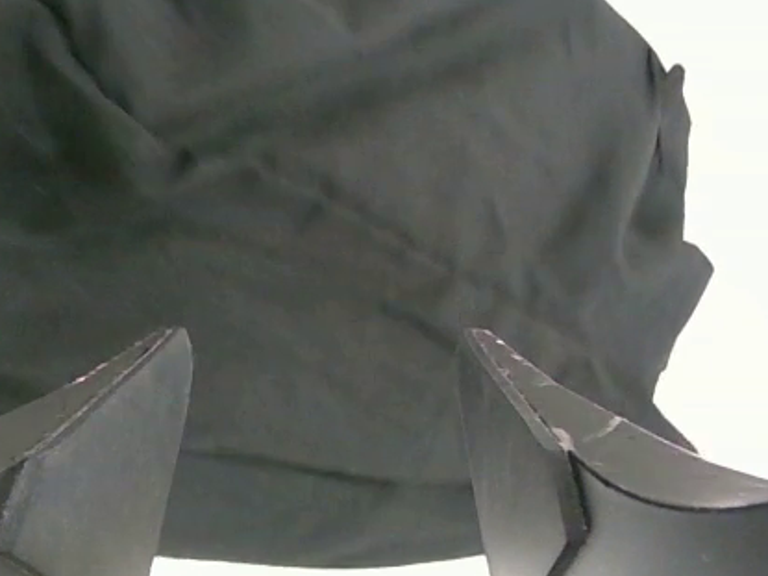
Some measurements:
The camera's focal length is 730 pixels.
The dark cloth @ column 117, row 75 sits 7.1 in from the camera.
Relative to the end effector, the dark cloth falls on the left.
